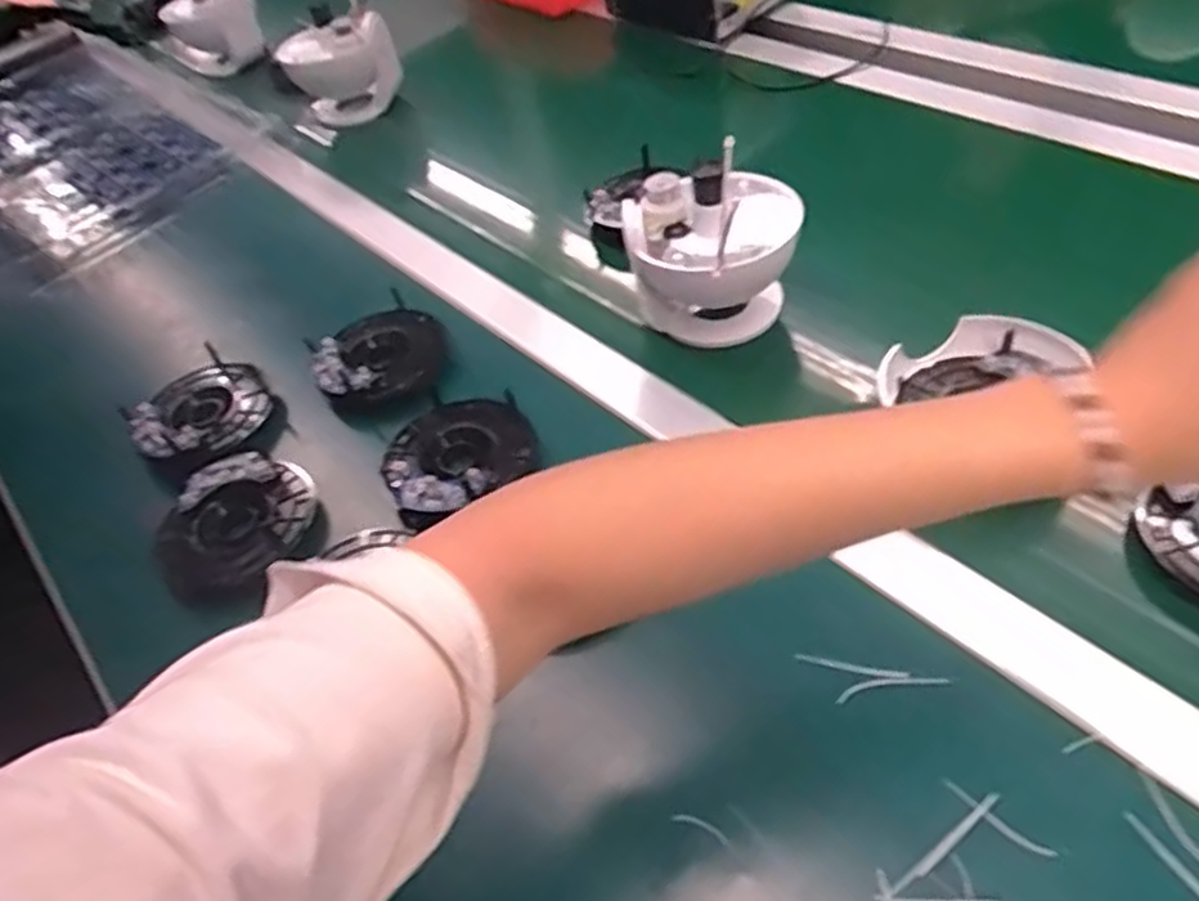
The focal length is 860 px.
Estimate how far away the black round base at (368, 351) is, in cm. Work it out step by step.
Edge pixels: (320, 392), (440, 322)
Real span ≈ 10.2 cm
Span in pixels = sqrt((440 - 320)^2 + (392 - 322)^2) = 139 px
Depth = focal length * real span / span in pixels = 860 * 10.2 / 139 = 63.1 cm
